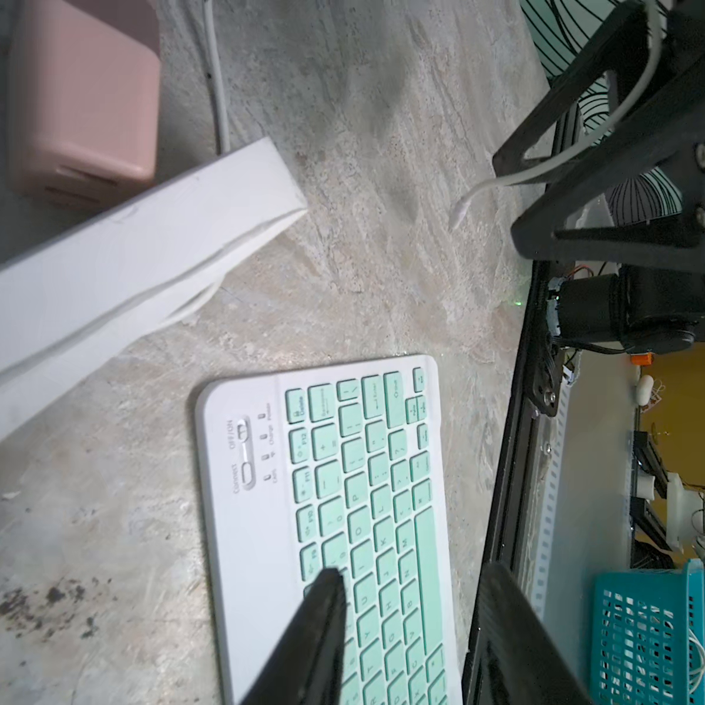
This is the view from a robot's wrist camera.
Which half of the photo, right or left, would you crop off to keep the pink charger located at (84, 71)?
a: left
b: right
b: right
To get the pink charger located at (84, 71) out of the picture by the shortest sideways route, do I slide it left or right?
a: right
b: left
b: left
